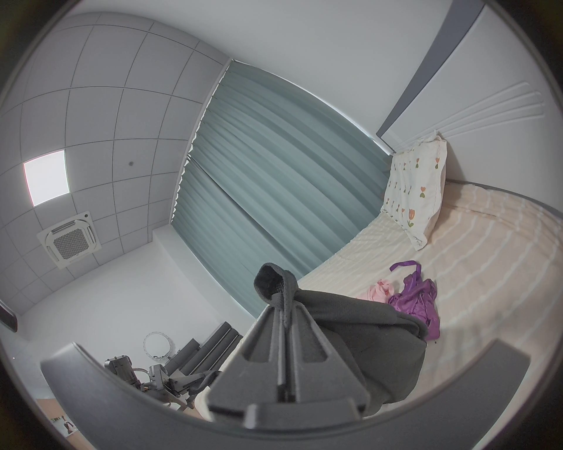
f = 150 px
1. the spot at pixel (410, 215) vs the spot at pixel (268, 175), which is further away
spot at pixel (268, 175)
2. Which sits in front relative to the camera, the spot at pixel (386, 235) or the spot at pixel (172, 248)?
spot at pixel (386, 235)
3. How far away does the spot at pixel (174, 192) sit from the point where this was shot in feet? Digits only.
8.3
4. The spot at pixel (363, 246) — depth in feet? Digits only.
3.1
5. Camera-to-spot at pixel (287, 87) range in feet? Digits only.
4.2
